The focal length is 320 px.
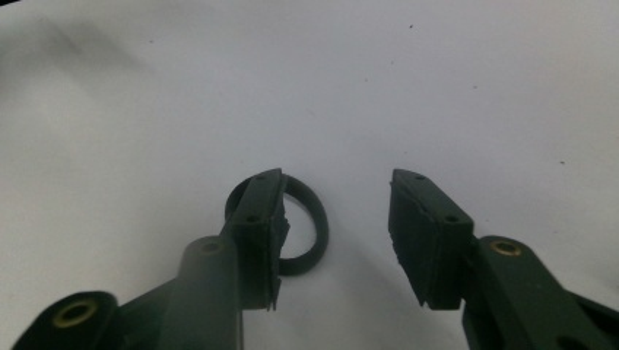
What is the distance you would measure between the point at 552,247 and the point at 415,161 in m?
0.065

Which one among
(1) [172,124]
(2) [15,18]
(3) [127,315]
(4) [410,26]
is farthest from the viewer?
(2) [15,18]

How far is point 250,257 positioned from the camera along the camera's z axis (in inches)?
2.89

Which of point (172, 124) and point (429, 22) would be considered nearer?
point (172, 124)

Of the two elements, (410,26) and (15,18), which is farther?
(15,18)

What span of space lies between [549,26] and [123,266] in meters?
0.308

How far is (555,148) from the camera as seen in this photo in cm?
15.6

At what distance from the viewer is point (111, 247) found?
13.7 cm

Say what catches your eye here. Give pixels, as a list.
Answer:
- black ring (310, 219)

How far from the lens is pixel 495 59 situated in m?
0.208

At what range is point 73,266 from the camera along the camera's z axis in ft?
0.435

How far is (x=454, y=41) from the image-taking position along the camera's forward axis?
0.741 ft

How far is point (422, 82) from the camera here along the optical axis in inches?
7.79

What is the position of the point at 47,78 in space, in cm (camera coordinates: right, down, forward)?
(-18.9, -7.0, 22.8)

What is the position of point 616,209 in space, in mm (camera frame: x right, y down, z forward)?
(129, 15, 132)

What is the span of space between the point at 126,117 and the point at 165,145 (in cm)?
4.2

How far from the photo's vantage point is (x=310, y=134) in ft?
0.571

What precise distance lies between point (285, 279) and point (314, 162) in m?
0.061
